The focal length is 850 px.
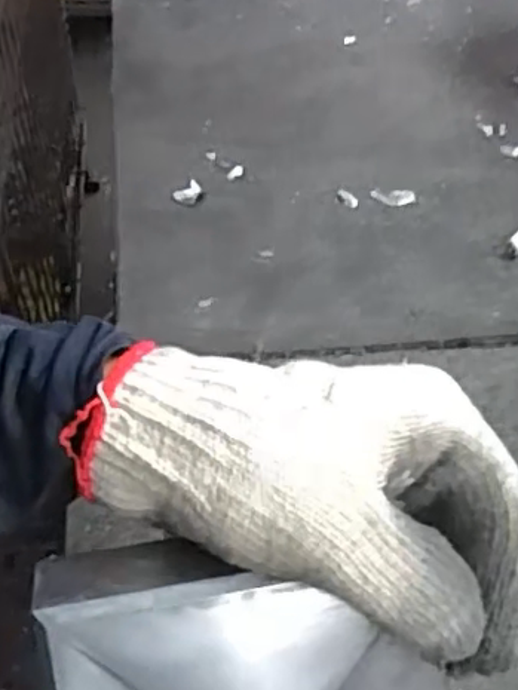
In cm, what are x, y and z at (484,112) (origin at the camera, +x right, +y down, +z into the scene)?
(17.7, -18.2, 66.5)

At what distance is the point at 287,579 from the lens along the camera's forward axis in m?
0.258

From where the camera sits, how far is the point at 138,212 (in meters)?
0.575

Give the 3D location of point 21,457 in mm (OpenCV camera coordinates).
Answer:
(-84, 40, 303)

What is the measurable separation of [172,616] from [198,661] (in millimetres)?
17

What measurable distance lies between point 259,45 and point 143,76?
0.357 ft

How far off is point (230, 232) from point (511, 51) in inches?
13.36

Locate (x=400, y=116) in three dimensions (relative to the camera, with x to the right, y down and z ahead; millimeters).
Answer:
(108, -174, 651)

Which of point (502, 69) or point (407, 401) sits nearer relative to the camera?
point (407, 401)

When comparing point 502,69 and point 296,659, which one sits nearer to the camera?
point 296,659

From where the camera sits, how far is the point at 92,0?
6.665ft

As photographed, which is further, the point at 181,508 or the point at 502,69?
the point at 502,69

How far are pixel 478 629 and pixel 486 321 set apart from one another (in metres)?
0.284

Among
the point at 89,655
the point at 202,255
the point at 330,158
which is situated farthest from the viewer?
the point at 330,158

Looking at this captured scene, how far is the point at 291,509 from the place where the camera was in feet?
0.815

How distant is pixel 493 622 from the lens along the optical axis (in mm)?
260

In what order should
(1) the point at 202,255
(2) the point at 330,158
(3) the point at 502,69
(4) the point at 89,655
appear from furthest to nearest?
1. (3) the point at 502,69
2. (2) the point at 330,158
3. (1) the point at 202,255
4. (4) the point at 89,655

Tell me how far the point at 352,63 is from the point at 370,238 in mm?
213

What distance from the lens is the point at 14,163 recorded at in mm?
1689

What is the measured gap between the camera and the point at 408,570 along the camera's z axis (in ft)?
0.816

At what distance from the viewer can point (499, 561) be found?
0.858ft

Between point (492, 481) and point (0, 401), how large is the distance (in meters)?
0.165

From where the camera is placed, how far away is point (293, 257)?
54.3 centimetres
